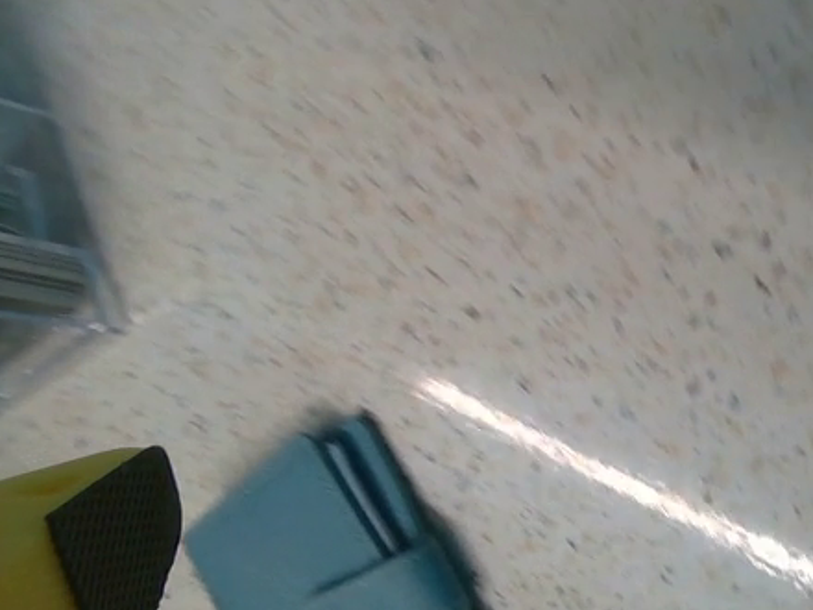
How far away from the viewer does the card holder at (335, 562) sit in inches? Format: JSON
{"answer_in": 8}
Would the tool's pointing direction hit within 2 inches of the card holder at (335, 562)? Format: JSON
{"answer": false}
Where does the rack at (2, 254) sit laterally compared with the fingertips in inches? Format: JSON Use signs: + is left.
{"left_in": 7}
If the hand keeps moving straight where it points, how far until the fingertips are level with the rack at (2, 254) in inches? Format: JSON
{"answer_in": 6}
